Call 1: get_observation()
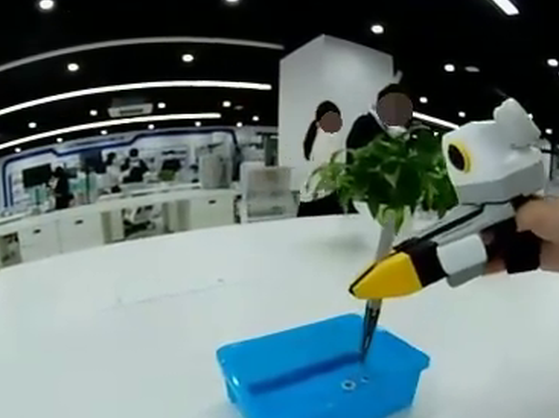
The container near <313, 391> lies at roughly twenty-eight centimetres from the camera.
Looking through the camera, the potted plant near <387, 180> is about seventy centimetres away.
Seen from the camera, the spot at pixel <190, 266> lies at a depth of seventy-two centimetres.
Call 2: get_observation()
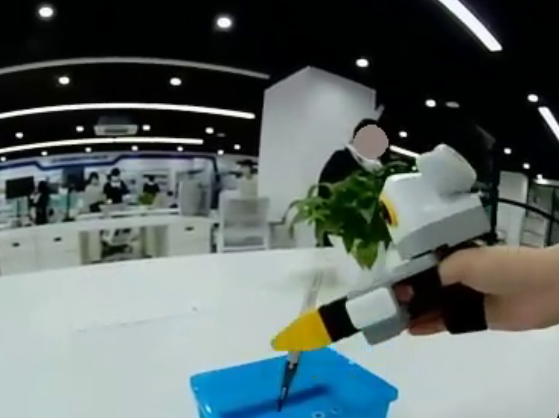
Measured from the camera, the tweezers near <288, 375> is twenty-two centimetres away.
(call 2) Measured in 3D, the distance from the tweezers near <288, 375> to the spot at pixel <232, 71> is four hundred one centimetres.
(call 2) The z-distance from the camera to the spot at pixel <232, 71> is three hundred seventy-three centimetres.
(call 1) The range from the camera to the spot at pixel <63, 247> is two hundred twenty centimetres.
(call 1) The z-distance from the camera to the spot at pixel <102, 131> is four hundred eighty-one centimetres.
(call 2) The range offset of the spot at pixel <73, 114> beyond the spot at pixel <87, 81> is eighty-two centimetres.
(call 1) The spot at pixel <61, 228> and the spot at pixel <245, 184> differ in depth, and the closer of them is the spot at pixel <61, 228>.
